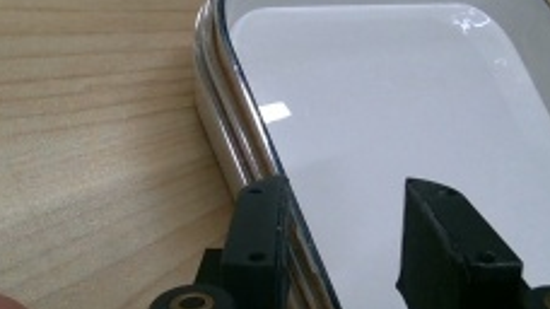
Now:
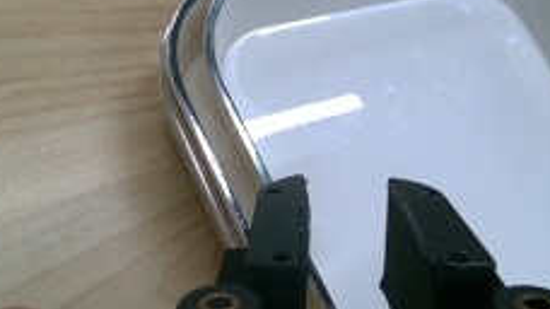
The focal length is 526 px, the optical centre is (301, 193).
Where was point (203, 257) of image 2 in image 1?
hidden
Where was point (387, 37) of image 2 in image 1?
[420, 41]
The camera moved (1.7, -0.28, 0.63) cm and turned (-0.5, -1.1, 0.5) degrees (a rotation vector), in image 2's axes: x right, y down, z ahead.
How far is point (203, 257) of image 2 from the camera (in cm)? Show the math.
Same point in image 1: hidden, so can't triangulate
Depth by eye ≈ 13.2 cm
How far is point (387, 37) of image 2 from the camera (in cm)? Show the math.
Same point in image 1: (420, 41)
Lens distortion: small
Without the rotation = (420, 41) rotated by (0.5, 1.1, -0.5) degrees = (430, 34)
Shift in x = 430 − 387 = 43 px
Pixels from centre = 430 − 301 = 129 px
Depth = (focal length × move right − pixels from centre × move ahead) ÷ shift = (526 × 1.7 − 129 × 0.63) ÷ 43 = (894.2 − 81.27) ÷ 43 = 812.93 ÷ 43 = 18.9 cm
